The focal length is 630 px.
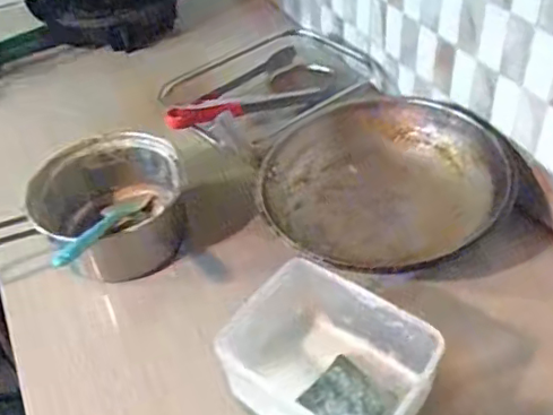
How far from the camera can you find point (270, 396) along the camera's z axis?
1.667ft

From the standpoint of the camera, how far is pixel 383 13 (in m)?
0.83

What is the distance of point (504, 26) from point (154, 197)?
1.539 feet

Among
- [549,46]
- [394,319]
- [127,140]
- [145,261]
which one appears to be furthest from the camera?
[127,140]

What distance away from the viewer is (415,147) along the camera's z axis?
0.79 m

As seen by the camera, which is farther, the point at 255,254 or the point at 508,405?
the point at 255,254

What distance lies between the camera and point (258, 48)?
0.97m

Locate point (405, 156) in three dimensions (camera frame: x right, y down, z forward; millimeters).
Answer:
(163, -65, 797)

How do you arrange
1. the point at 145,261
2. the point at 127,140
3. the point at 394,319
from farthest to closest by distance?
the point at 127,140 > the point at 145,261 > the point at 394,319

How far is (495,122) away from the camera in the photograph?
2.391ft

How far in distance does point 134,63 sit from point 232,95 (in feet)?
0.74

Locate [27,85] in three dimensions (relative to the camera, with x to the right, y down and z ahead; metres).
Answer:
(-0.419, -0.206, 1.069)

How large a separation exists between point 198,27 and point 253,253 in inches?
22.79

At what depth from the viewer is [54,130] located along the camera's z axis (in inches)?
43.85

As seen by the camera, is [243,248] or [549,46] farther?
[243,248]

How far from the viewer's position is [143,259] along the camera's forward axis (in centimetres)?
70.5

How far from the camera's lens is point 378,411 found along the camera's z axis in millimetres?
543

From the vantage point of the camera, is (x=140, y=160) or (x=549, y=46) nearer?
(x=549, y=46)

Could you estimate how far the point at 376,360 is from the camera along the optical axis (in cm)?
59.0

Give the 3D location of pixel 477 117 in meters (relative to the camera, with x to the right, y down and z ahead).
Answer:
(0.241, -0.108, 0.749)

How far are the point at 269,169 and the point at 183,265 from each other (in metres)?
0.15

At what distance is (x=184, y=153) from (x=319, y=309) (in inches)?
12.67

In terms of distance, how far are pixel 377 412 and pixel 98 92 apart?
73.9 centimetres
